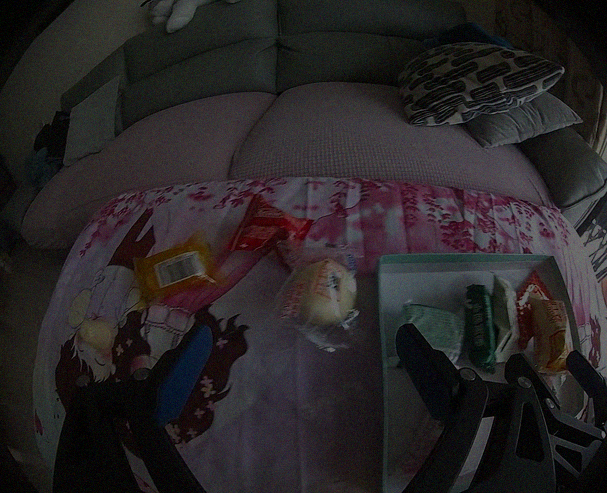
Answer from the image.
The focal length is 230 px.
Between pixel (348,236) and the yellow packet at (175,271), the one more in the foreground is the yellow packet at (175,271).
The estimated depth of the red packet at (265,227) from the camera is 22 cm.
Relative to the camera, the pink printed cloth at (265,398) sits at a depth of 18 cm.
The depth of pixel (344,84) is 58 cm.
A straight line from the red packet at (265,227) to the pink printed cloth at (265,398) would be 16 cm long.
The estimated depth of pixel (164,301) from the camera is 23 cm.
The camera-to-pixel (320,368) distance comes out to 19 cm.
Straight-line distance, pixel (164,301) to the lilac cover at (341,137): 38 cm.
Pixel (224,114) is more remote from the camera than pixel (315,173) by 19 cm.
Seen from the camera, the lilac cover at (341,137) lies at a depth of 37 cm.
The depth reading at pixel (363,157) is 35 cm.
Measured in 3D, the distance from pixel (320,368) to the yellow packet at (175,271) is 17 cm.
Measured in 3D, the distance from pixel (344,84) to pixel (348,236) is 63 cm.
